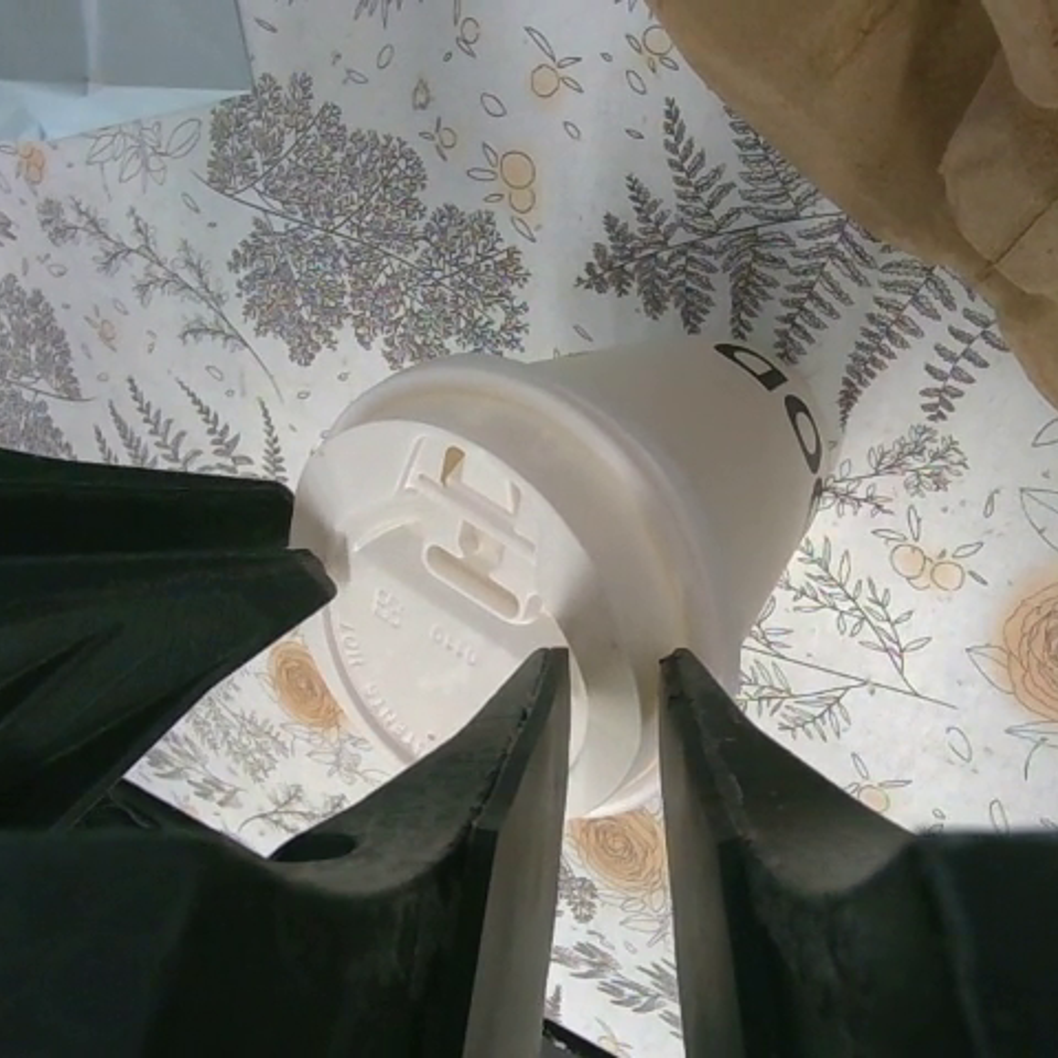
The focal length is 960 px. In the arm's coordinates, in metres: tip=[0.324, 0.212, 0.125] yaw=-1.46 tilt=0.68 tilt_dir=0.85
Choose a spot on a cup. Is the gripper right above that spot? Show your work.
Cup: at (558, 501)
Going straight down, the gripper lands at: (614, 655)
Error right in the picture ≈ -0.007 m
Error up in the picture ≈ 0.025 m
Picture right, in the arm's axes = (cos(yaw), sin(yaw)) = (cos(-1.46), sin(-1.46)) = (0.111, -0.994)
Picture up, in the arm's axes = (-sin(yaw), cos(yaw)) = (0.994, 0.111)
Move = error right * picture right + error up * picture up = -0.007 * (0.111, -0.994) + 0.025 * (0.994, 0.111) = (0.024, 0.010) m
New position = tip + move = (0.324, 0.212) + (0.024, 0.010) = (0.348, 0.222) m
Length of the move = sqrt(0.024^2 + 0.010^2) = 0.026 m
Lined up (within 0.02 m)? 0.026 >= 0.02, so no
